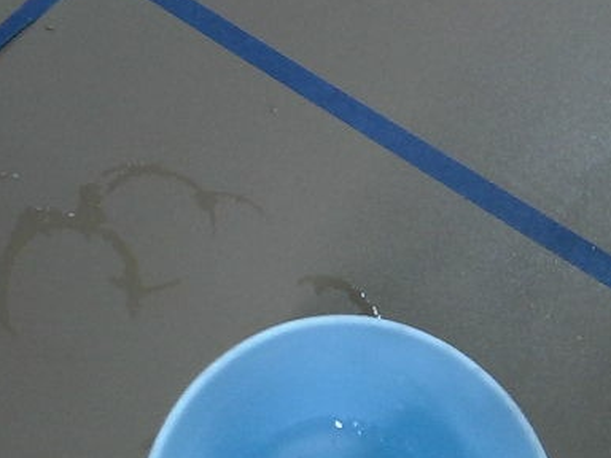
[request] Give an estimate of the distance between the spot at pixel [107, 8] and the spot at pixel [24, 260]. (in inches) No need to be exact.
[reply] Best guess: 4 inches.
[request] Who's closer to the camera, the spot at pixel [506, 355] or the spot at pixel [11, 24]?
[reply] Should be the spot at pixel [506, 355].
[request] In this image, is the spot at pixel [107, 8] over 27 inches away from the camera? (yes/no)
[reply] No
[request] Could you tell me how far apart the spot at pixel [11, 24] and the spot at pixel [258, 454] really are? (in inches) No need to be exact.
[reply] About 7 inches.
